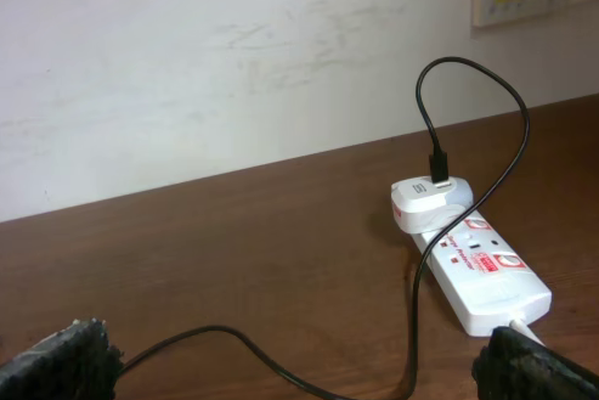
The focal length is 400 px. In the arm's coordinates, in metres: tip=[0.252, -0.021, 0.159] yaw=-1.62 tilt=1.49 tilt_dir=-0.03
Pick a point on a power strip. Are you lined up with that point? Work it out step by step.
Power strip: at (496, 292)
Where the gripper would land if lowered straight down: below the picture
Error right in the picture ~ 0.115 m
Error up in the picture ~ 0.150 m
Picture right, in the arm's axes = (cos(yaw), sin(yaw)) = (cos(-1.62), sin(-1.62)) = (-0.049, -0.999)
Picture up, in the arm's axes = (-sin(yaw), cos(yaw)) = (0.999, -0.049)
Move = error right * picture right + error up * picture up = 0.115 * (-0.049, -0.999) + 0.150 * (0.999, -0.049) = (0.144, -0.122) m
Goal = tip + move = (0.252, -0.021) + (0.144, -0.122) = (0.396, -0.143) m
Length of the move = sqrt(0.144**2 + (-0.122)**2) = 0.189 m
Lined up (within 0.02 m)? 0.189 >= 0.02, so no
